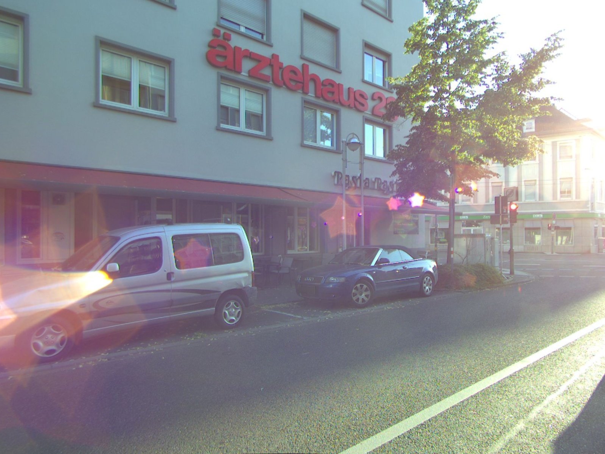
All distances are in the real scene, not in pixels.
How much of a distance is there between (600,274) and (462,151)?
7.60 metres

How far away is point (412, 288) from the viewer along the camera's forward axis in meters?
9.84

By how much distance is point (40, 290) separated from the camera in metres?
4.47

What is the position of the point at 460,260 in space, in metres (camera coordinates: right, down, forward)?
(6.15, 1.26, 14.79)

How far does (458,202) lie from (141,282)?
41.0 metres

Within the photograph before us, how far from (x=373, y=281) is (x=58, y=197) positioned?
769cm

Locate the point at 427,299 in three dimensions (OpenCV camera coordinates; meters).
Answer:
(3.08, 1.70, 9.29)

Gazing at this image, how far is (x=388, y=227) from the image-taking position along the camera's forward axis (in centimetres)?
1679

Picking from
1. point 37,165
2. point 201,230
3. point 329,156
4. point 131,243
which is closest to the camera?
point 131,243

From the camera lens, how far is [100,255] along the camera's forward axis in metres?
4.97

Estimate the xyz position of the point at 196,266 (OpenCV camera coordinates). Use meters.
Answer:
(-1.75, 0.62, 6.04)

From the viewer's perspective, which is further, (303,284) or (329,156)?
(329,156)

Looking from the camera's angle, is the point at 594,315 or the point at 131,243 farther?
the point at 594,315

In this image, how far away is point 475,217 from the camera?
40894 millimetres

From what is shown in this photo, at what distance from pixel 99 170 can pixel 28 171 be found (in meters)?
1.65

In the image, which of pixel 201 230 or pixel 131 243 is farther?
pixel 201 230

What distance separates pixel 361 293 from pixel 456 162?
7503 millimetres

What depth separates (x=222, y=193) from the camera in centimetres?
912

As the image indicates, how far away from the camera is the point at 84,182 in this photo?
23.6 feet

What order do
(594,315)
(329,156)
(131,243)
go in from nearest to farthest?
(131,243)
(594,315)
(329,156)

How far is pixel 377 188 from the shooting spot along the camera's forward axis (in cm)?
1634

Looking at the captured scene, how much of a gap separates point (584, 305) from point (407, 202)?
822 cm

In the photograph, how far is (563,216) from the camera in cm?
3719
